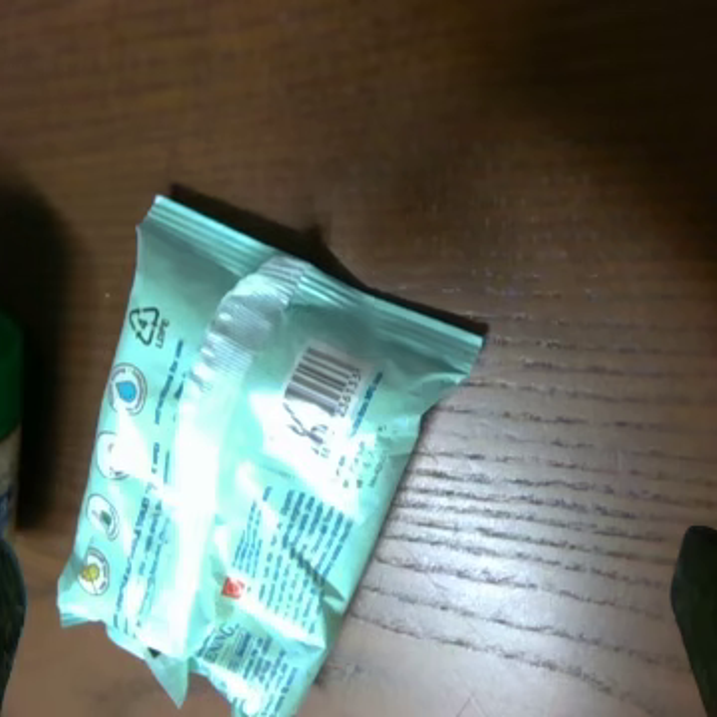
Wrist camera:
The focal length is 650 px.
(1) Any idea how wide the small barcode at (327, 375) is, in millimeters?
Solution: 14 millimeters
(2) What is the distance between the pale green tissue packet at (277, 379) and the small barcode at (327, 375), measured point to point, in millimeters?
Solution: 11 millimeters
